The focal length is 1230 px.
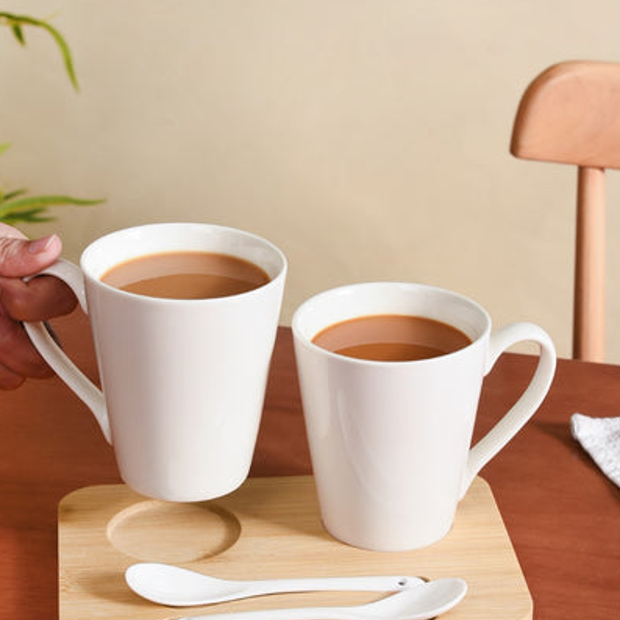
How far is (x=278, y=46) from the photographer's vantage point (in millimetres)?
2077

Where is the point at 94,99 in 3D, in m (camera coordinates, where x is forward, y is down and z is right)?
(2.16, -0.37, -0.38)

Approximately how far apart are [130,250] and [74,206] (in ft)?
4.83

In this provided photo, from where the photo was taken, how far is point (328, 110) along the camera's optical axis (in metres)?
2.10

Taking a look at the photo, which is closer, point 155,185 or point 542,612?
point 542,612

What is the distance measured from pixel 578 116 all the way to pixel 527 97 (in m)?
0.05

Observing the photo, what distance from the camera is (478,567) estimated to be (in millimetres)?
780

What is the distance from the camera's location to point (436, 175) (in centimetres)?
211

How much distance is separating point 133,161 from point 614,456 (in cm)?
143

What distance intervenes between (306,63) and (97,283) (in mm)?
1418

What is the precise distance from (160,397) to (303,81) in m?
1.43

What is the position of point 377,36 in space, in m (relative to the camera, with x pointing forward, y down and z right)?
(2.03, -0.45, 0.11)

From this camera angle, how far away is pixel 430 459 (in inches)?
29.5

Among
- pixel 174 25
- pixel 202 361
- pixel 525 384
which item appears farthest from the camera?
pixel 174 25

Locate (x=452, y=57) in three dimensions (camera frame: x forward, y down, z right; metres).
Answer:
(2.02, -0.41, 0.23)

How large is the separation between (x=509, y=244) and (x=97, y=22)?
800mm

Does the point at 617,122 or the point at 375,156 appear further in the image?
the point at 375,156

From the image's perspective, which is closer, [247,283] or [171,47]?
[247,283]

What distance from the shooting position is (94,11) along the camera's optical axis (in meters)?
2.10

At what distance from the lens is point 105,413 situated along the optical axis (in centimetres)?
81

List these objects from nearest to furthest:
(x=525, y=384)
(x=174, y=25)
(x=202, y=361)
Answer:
(x=202, y=361), (x=525, y=384), (x=174, y=25)

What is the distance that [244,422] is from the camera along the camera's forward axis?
77 centimetres

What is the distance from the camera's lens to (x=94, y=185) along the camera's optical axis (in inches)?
87.7
